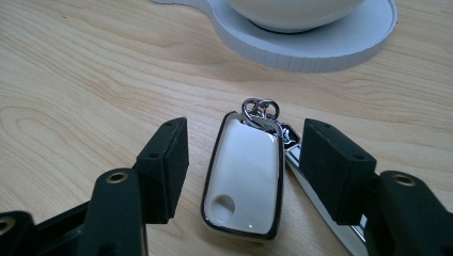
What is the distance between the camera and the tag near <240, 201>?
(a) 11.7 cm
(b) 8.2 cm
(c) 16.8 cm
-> a
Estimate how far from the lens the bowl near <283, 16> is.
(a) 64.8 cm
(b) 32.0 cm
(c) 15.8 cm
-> c
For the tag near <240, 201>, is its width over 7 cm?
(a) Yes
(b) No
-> b
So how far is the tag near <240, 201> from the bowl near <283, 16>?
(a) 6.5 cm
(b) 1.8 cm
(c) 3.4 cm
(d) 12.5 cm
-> d
